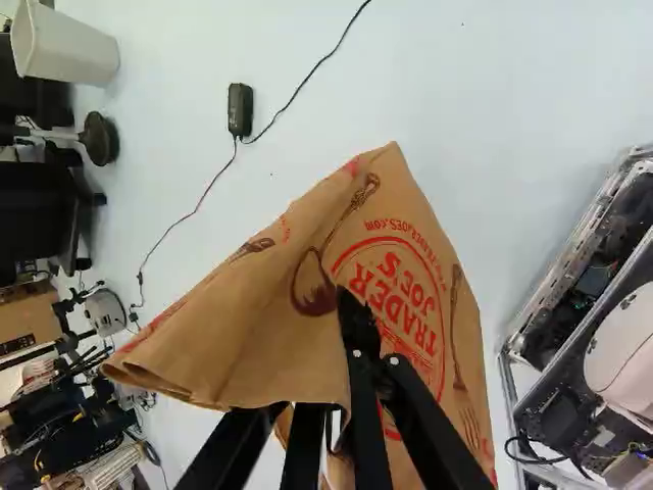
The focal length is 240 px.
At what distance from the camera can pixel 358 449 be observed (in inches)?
3.39

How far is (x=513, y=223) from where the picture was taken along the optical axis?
631 millimetres

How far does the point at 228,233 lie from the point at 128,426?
2660 millimetres

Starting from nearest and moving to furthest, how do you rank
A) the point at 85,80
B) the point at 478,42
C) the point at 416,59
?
1. the point at 478,42
2. the point at 416,59
3. the point at 85,80

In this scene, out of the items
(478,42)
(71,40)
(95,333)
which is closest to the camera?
(478,42)

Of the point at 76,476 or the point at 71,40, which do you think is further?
the point at 76,476

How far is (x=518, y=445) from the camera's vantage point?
38.3 cm

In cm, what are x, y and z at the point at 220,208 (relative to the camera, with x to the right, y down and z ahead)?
(-54.7, -22.2, 116.2)

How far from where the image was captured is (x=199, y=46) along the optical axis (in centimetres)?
101.4

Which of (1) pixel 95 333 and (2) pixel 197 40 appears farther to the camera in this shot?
(1) pixel 95 333

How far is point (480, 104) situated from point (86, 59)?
1.858 metres

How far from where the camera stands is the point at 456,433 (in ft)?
0.303

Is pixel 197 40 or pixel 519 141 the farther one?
pixel 197 40

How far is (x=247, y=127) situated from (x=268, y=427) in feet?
3.537

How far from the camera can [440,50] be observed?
0.629 meters

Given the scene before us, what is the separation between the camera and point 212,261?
4.199 feet

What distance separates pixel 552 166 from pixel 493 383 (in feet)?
2.056

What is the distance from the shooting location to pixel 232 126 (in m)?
0.952

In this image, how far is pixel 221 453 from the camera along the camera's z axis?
8.4cm

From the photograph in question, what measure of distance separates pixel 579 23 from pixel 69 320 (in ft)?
14.634

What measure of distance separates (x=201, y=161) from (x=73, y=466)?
116.99 inches

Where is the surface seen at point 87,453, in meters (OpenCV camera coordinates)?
(-2.252, 1.799, 2.092)

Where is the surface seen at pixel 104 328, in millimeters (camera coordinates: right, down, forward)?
(-1778, 561, 1844)
